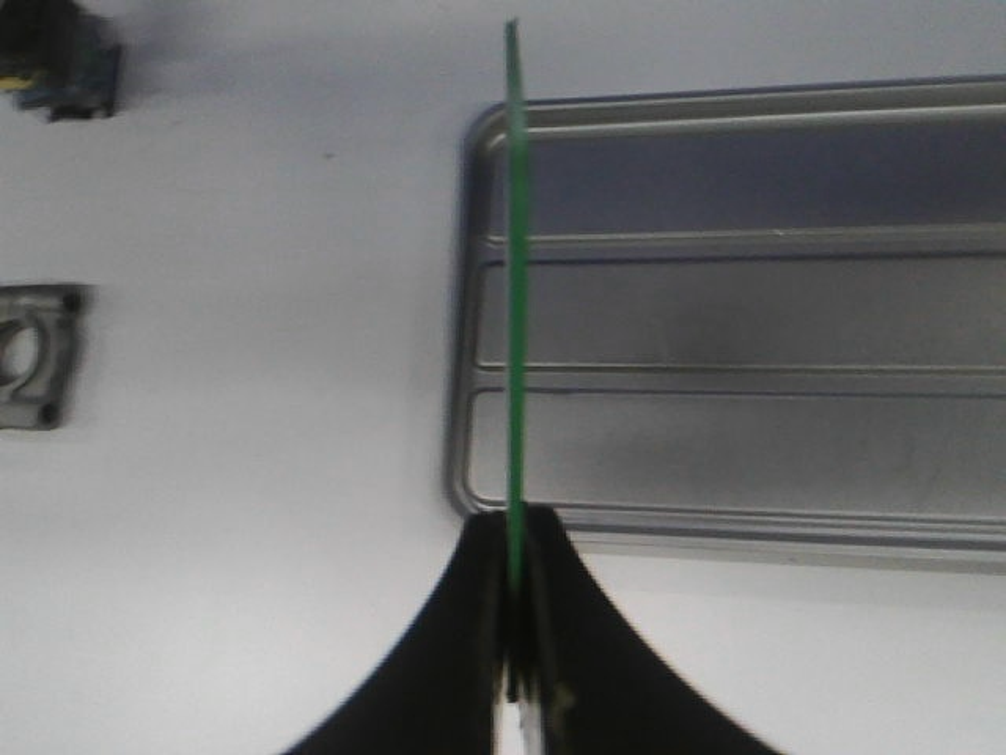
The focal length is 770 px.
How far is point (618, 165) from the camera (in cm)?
26.4
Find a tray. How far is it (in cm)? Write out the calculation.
Position in the image: (766, 307)
Edge pixels: (766, 90), (766, 543)
Span in pixels = 543 - 90 = 453 px
Real span ~ 14.4 cm
Distance = focal length * real span / span in pixels = 770 * 14.4 / 453 = 24.5 cm
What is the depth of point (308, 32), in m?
0.301
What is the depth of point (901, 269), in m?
0.241
